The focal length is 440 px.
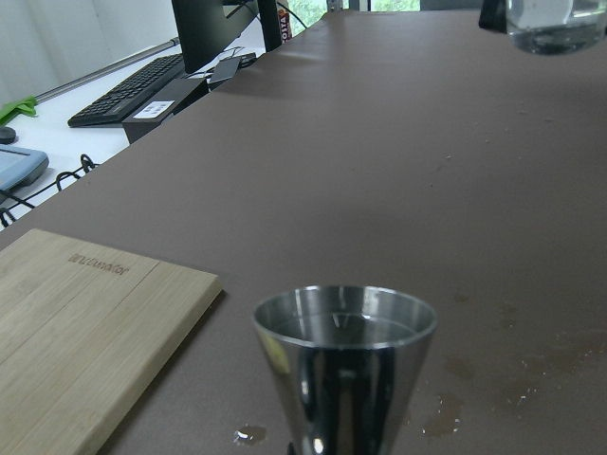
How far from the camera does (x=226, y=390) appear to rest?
0.311 meters

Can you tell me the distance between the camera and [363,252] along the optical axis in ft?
1.353

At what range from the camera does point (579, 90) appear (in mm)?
644

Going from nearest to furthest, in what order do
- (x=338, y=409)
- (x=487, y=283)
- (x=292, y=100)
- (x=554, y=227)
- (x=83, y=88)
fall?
(x=338, y=409) < (x=487, y=283) < (x=554, y=227) < (x=292, y=100) < (x=83, y=88)

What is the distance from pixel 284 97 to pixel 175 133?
19.4cm

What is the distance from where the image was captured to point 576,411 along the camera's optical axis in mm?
273

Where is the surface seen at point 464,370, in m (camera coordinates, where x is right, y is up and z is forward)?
(0.111, -0.097, 0.305)

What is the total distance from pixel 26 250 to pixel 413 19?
98.2cm

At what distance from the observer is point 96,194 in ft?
1.814

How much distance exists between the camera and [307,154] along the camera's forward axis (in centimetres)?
57.7

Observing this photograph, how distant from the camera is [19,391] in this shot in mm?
307

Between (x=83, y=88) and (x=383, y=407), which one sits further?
(x=83, y=88)

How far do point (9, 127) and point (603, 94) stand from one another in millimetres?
1166

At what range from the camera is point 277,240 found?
17.34 inches

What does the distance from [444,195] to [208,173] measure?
290 millimetres

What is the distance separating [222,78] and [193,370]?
83.5cm

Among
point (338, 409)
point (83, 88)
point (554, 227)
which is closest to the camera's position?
point (338, 409)

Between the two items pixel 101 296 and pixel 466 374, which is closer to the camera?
pixel 466 374

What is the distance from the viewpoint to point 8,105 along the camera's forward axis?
3.685ft

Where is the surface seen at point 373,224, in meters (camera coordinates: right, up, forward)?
(0.070, 0.006, 0.445)

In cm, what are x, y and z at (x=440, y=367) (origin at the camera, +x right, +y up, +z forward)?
(9.5, -9.6, 30.8)

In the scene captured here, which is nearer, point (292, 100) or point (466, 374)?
point (466, 374)

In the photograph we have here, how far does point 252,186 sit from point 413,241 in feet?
0.685
